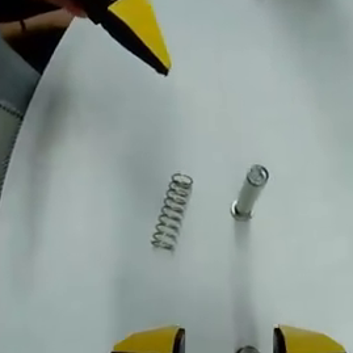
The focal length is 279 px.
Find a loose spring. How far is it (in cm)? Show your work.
Position in the image: (170, 211)
Edges: (162, 249), (182, 174)
Span in the image = sqrt((182 - 162)**2 + (249 - 174)**2) = 78 px
Physical span ~ 5.6 cm
Distance from the camera = focal length * physical span / span in the image = 279 * 5.6 / 78 = 20.0 cm
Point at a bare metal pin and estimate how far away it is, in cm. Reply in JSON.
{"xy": [250, 190], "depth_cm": 15.1}
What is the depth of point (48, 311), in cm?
16.0
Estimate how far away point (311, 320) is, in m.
0.17
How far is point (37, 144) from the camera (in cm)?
20.3
